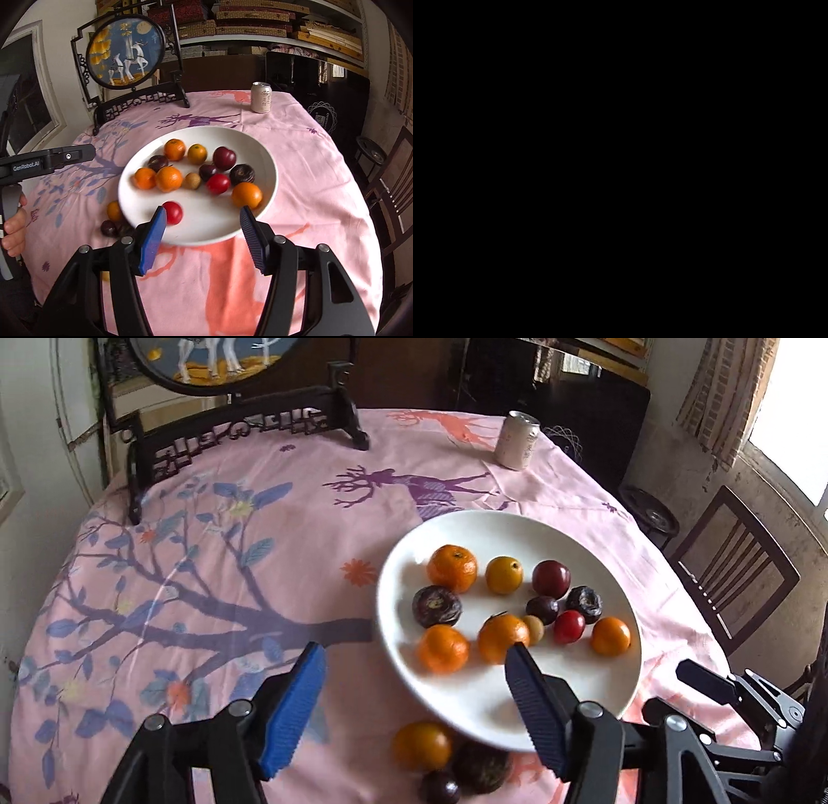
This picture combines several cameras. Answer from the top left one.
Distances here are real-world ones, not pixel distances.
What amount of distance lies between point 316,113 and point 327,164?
1.009 meters

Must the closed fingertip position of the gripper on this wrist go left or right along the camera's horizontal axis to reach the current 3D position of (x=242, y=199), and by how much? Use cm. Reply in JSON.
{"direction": "right", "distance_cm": 4.7}

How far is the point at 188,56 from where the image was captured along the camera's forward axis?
3.439 feet

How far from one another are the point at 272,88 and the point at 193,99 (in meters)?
0.706

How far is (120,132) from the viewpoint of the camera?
0.458m

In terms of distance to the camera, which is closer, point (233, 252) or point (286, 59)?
point (233, 252)

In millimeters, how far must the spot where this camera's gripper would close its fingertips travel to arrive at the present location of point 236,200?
85

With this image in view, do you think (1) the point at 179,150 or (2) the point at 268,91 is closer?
(1) the point at 179,150

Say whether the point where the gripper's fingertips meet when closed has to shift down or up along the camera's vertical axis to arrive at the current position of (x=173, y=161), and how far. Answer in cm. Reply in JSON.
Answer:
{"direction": "up", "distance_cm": 5.1}

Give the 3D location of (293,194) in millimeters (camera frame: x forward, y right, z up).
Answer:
(217, 139, -41)

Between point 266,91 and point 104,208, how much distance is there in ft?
1.620

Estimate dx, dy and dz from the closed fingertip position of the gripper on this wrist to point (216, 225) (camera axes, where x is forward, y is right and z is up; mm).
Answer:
(69, 15, -38)

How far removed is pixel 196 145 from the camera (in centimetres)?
27.1

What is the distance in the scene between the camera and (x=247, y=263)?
0.159 meters

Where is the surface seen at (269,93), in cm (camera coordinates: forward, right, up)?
(40.2, 19.2, 22.3)

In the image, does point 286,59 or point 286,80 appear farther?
point 286,80

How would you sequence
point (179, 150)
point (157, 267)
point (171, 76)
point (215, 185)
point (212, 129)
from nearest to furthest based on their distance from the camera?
point (157, 267) → point (215, 185) → point (179, 150) → point (212, 129) → point (171, 76)

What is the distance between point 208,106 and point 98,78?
43.7cm

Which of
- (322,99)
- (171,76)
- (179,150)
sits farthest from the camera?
(322,99)

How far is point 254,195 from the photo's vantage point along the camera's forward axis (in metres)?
0.191

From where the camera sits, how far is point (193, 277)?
156 millimetres

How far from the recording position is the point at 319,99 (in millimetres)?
861

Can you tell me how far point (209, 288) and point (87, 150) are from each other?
0.667 feet

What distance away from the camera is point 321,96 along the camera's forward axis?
2.776 ft

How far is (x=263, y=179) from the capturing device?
228 mm

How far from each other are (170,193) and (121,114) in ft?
1.668

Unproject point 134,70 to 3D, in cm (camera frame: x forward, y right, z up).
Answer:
(46.0, -25.4, 36.0)
